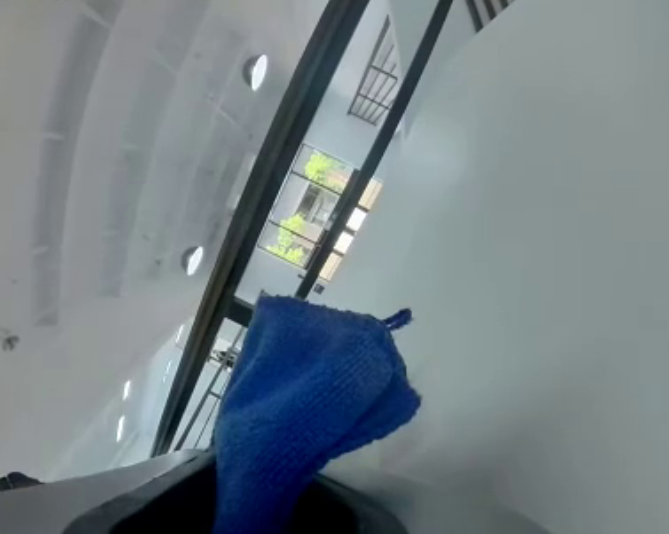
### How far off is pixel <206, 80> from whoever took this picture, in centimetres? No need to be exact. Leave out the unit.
404

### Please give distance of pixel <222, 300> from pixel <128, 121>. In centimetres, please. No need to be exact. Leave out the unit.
398

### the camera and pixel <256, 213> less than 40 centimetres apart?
no

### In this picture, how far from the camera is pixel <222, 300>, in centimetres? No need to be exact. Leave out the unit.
70

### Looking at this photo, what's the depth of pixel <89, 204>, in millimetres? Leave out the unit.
2752

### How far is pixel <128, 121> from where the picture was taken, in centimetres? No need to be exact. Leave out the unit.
293

